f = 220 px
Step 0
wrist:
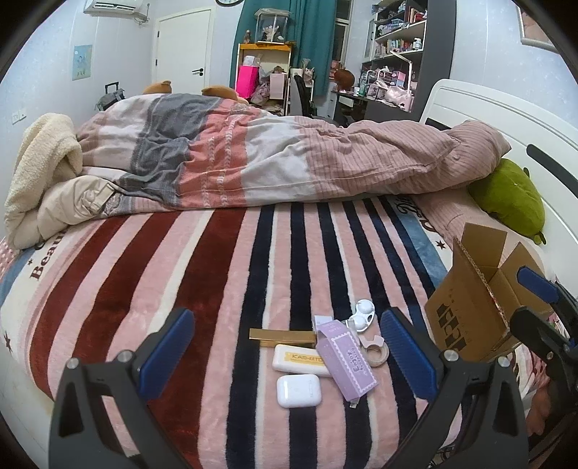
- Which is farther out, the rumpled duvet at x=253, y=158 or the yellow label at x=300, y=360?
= rumpled duvet
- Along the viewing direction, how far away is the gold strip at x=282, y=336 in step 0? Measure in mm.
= 267
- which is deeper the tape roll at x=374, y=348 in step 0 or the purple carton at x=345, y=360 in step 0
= tape roll
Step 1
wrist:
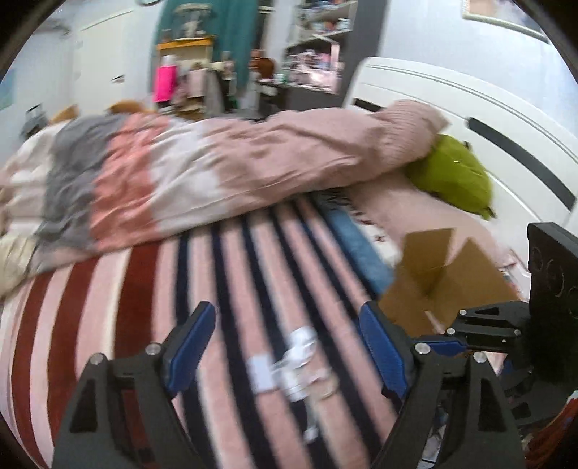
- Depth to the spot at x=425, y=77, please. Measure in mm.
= 655
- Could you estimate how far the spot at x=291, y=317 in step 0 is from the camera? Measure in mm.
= 306
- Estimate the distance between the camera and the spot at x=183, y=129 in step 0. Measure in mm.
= 502
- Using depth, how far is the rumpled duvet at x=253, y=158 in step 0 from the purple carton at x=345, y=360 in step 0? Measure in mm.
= 443
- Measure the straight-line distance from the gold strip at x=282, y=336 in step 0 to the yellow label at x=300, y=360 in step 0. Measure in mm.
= 40
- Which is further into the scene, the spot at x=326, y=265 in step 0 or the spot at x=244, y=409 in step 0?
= spot at x=326, y=265 in step 0
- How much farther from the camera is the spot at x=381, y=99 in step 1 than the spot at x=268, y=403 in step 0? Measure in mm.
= 731
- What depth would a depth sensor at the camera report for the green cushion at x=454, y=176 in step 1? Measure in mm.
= 504
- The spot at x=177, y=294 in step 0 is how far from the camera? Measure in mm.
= 302
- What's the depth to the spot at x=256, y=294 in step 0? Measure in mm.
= 328
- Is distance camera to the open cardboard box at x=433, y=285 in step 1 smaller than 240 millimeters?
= Nope.
